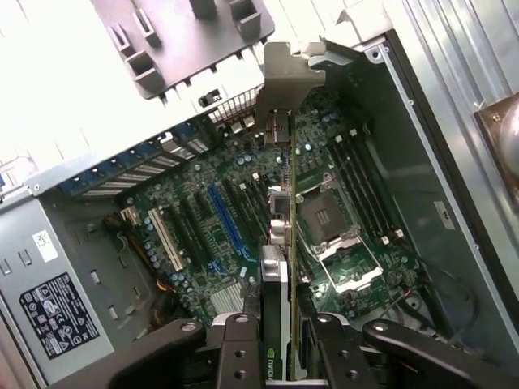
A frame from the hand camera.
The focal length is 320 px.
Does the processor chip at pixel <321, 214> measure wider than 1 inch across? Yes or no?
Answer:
yes
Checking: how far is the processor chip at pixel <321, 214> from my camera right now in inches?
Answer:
16.6 inches
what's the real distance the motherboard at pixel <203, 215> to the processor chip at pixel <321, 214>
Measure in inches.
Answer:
6.2 inches
